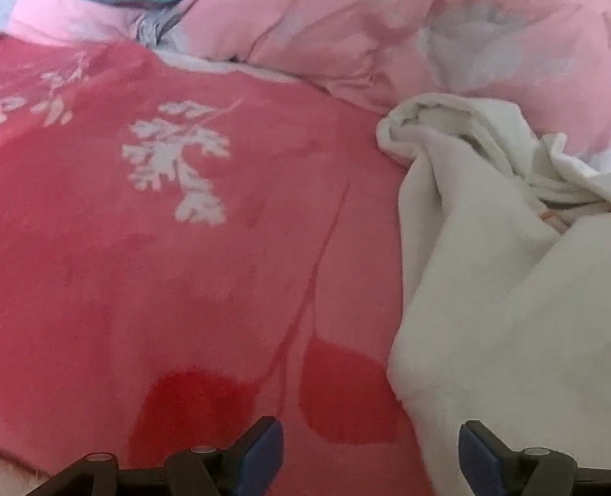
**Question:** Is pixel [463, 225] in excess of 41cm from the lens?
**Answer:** nope

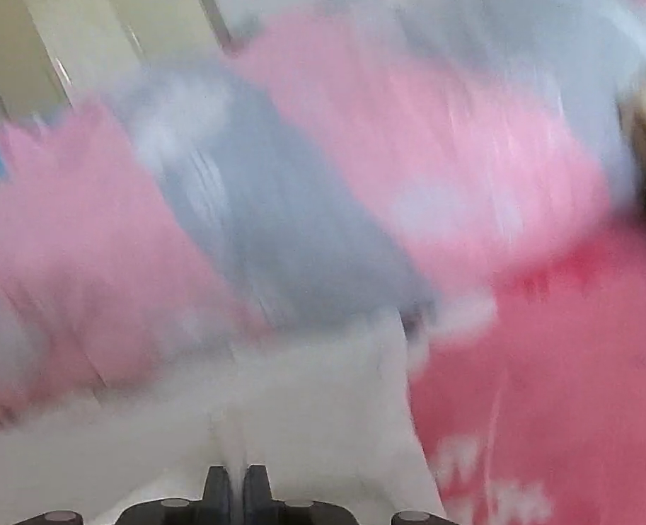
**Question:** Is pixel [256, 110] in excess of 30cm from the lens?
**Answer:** yep

